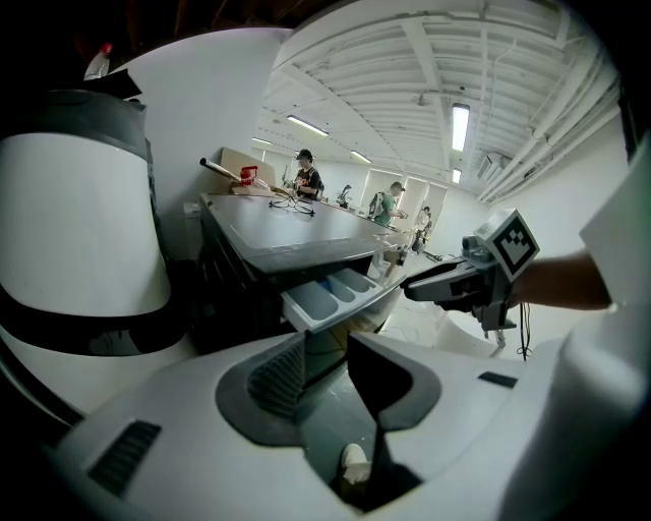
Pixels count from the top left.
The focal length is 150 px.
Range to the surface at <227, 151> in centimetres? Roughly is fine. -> about 101 cm
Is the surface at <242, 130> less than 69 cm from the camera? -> no
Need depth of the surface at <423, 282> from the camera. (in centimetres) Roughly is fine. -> about 20 cm
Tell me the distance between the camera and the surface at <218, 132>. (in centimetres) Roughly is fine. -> about 89 cm
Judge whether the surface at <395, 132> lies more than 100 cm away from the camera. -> yes
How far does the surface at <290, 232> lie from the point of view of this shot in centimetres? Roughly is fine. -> about 26 cm
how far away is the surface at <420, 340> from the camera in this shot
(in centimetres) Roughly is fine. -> about 148 cm
